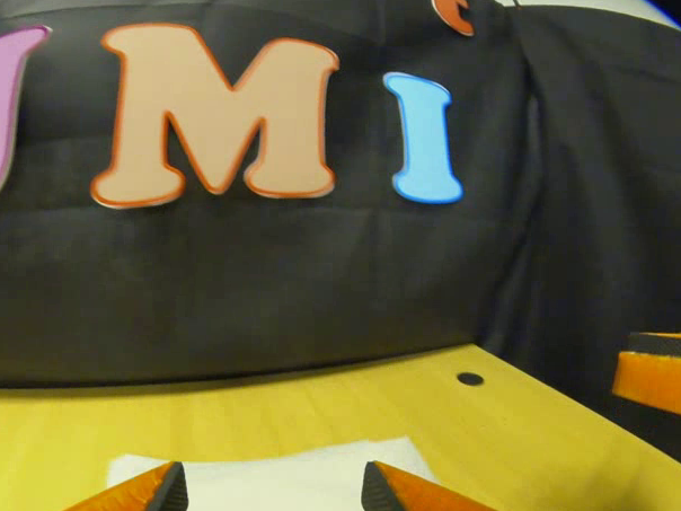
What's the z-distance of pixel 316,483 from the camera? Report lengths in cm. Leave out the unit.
30.6
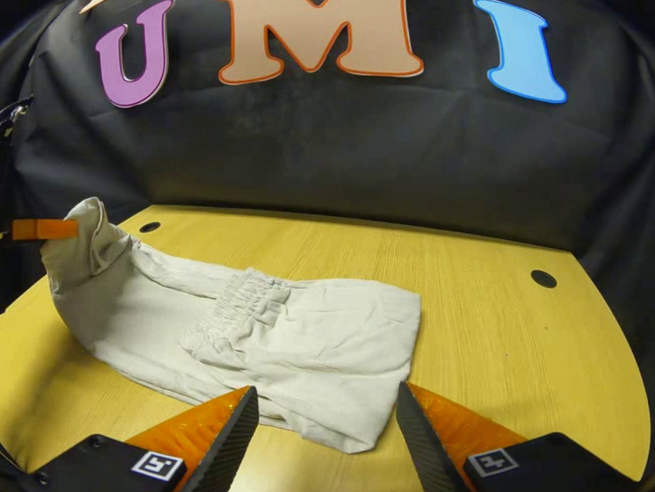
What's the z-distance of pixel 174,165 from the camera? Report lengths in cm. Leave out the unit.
60.7
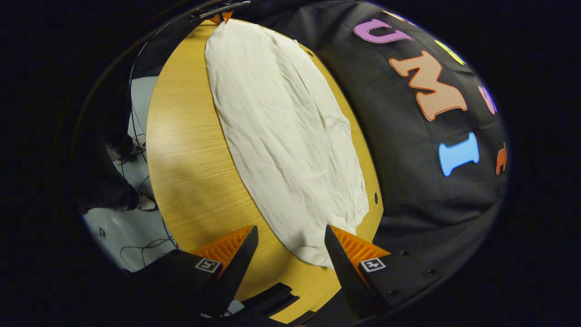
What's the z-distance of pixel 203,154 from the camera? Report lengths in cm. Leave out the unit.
12.7
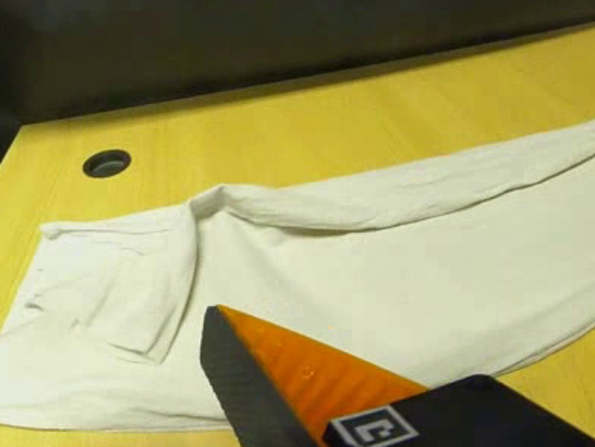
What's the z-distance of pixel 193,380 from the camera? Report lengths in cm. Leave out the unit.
26.1
